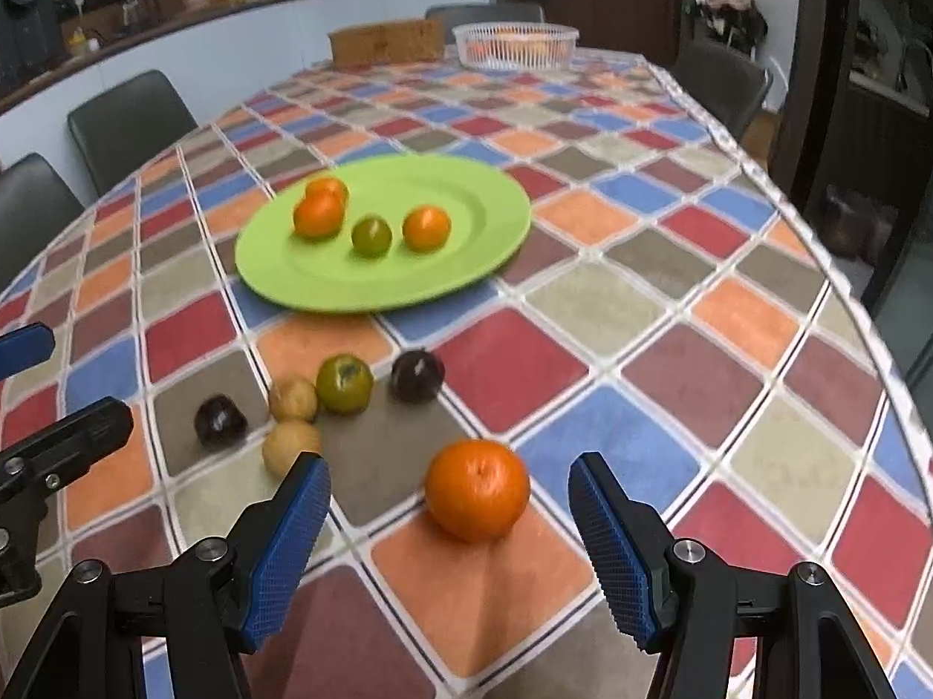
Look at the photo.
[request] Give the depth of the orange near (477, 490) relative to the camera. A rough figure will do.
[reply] 0.16 m
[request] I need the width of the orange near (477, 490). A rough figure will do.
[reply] 0.04 m
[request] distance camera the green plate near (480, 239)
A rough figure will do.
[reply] 0.30 m
